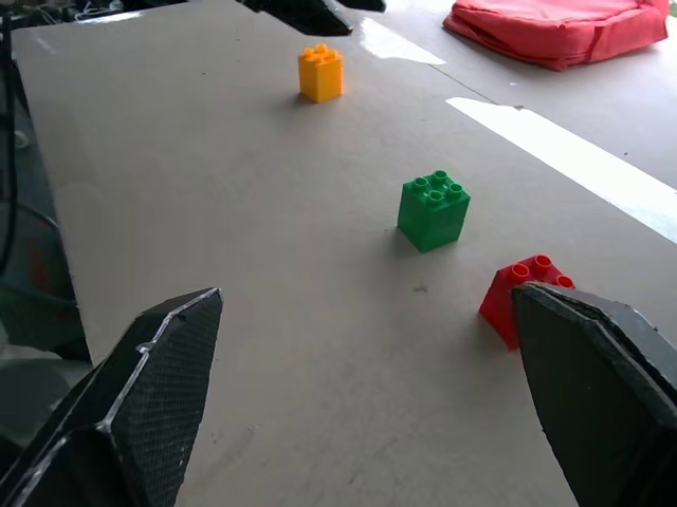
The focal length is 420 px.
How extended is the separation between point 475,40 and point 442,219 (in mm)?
366

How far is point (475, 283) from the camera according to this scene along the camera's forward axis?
25.5 cm

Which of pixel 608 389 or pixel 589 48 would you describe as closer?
pixel 608 389

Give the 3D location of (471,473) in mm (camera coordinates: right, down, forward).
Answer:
(61, 97, 182)

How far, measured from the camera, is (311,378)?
213 mm

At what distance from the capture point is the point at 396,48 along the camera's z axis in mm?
496

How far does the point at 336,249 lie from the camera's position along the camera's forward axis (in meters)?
0.275

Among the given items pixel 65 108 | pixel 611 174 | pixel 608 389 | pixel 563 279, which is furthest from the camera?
pixel 65 108

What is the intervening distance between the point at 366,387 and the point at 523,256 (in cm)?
14.0

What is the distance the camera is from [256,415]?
0.200 m

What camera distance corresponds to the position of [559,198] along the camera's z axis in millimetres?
310

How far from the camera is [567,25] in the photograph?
0.427 metres

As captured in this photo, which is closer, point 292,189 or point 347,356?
point 347,356

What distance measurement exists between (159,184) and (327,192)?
0.431ft

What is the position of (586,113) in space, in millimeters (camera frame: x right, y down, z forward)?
(244, -137, 394)

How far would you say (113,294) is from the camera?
0.815 ft

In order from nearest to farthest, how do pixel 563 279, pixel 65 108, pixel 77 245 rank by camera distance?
pixel 563 279 < pixel 77 245 < pixel 65 108

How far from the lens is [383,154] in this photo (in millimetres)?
347

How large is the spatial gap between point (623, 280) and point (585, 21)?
1.148ft

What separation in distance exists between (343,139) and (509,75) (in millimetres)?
223

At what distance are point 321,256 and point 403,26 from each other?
0.416 meters

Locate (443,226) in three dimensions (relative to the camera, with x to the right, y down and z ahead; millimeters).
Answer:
(70, -18, 264)
